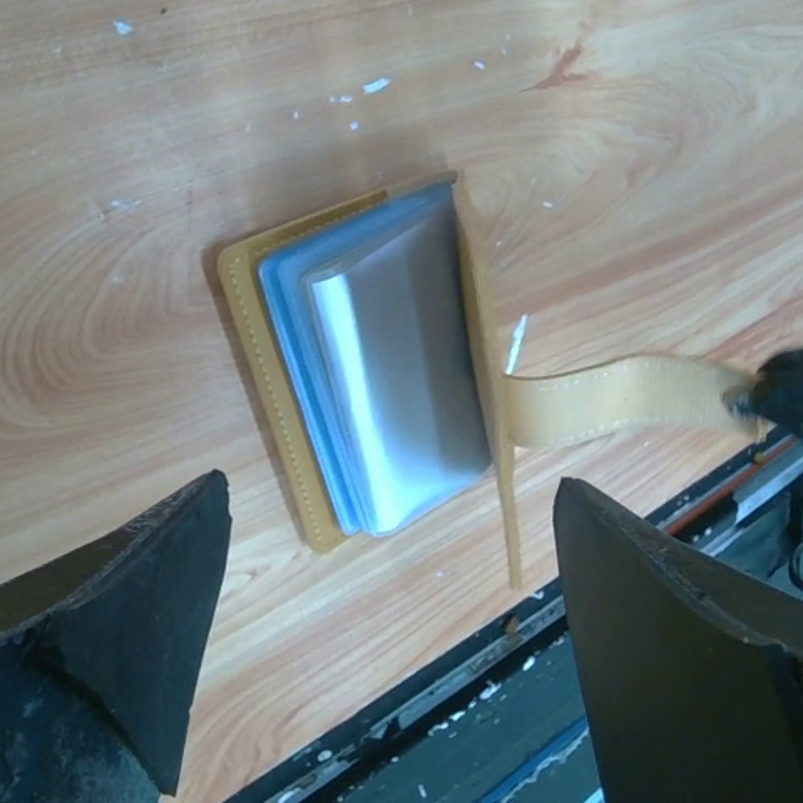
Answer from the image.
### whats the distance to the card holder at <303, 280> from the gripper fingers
I estimate 2.9 in.

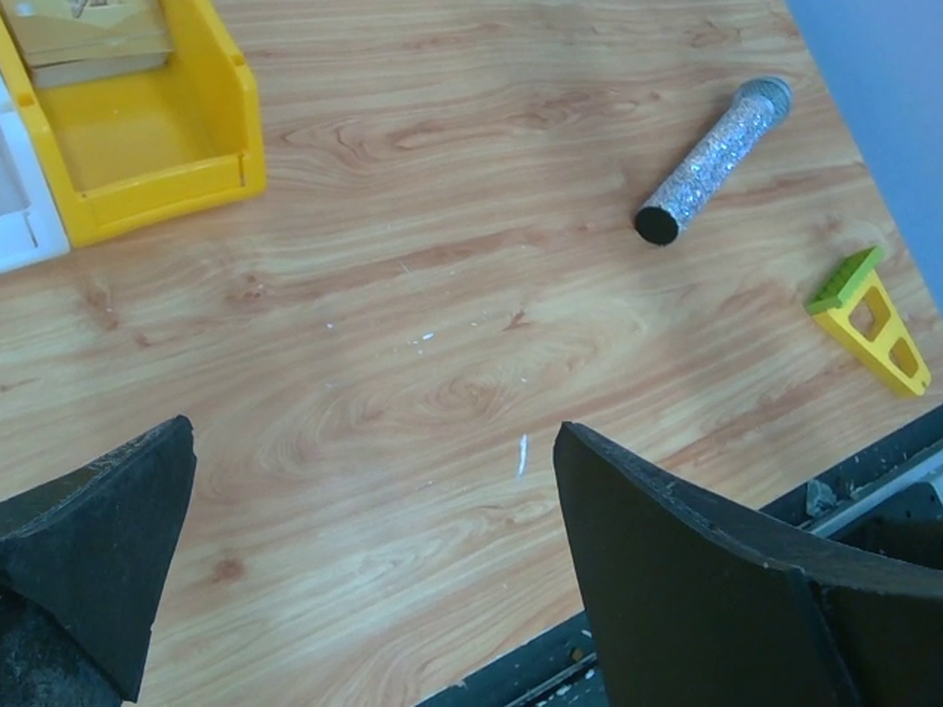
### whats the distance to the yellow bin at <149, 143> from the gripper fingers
I estimate 13.2 in.

